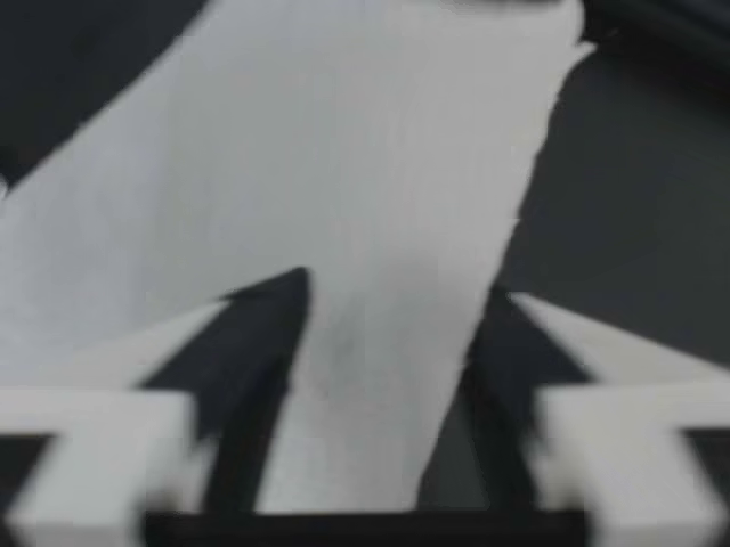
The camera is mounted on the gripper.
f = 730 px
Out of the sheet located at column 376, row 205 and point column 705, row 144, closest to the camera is the sheet located at column 376, row 205.
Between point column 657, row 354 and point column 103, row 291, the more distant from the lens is point column 103, row 291.
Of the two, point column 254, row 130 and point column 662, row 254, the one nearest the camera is point column 254, row 130.
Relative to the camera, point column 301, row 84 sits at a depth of 8.1 inches.
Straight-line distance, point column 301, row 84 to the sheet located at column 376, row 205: 1.6 inches.
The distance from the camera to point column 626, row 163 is 9.3 inches.
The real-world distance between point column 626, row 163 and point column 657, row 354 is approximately 6.9 inches.
